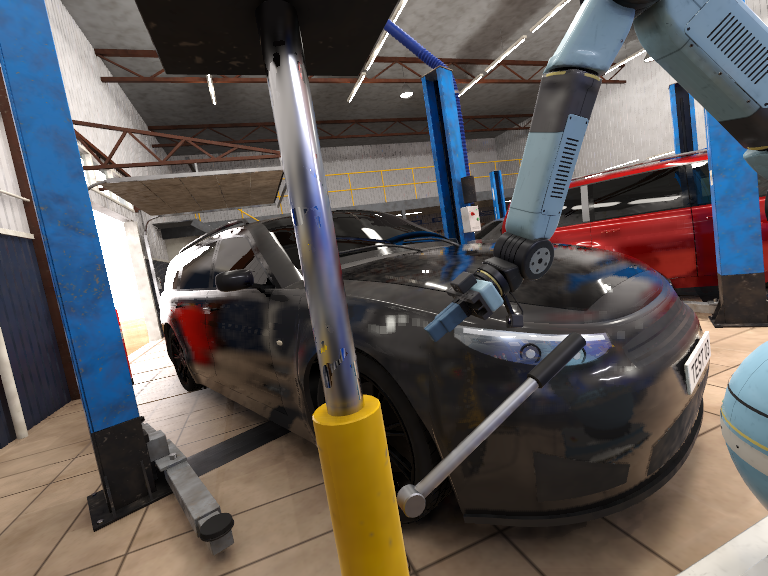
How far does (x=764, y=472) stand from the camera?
2.374 feet

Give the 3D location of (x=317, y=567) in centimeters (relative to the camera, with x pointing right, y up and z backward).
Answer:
(-23.0, -96.8, -127.5)

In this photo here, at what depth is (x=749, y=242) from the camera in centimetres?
288.2

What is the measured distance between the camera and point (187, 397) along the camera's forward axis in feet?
11.460

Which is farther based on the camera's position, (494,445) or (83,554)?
(83,554)

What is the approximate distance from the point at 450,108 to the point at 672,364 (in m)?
3.312

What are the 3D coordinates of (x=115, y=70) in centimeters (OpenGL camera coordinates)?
(-593.6, 480.9, -813.6)

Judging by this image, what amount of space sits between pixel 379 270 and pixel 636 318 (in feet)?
3.293

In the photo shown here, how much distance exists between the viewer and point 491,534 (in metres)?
1.295

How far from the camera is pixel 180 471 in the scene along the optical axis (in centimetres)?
185.1

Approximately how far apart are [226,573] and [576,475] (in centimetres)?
124.1

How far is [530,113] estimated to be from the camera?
15777 millimetres

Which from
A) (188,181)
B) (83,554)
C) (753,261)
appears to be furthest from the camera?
(188,181)

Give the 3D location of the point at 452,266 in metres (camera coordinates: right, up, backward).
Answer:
(0.286, 0.090, -1.534)

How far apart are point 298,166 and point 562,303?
1.070 m

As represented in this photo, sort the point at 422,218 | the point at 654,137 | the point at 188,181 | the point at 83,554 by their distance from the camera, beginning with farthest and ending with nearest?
1. the point at 422,218
2. the point at 654,137
3. the point at 188,181
4. the point at 83,554

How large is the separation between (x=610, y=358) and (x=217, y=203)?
8.170 m

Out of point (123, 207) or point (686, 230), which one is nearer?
point (686, 230)

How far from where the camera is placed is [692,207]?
368.2 cm

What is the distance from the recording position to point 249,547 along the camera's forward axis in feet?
4.665

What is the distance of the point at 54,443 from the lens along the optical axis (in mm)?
2862

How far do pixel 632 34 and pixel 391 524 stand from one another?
1418.1cm

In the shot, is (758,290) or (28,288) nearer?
(758,290)
